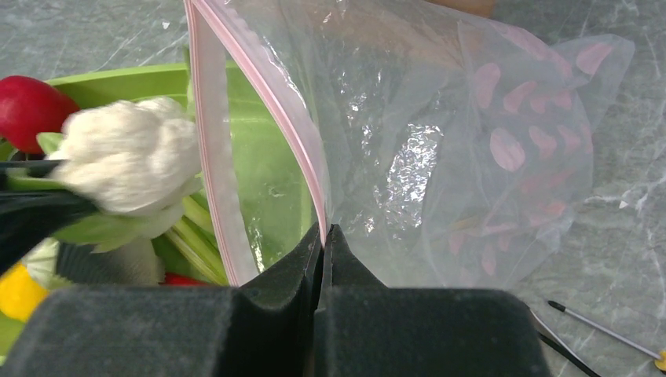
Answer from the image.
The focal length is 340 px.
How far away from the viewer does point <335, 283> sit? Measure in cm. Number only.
8.1

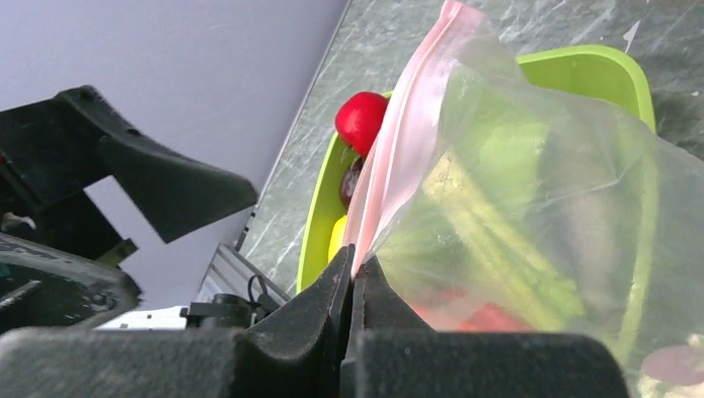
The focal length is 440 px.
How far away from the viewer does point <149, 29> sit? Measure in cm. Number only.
67.1

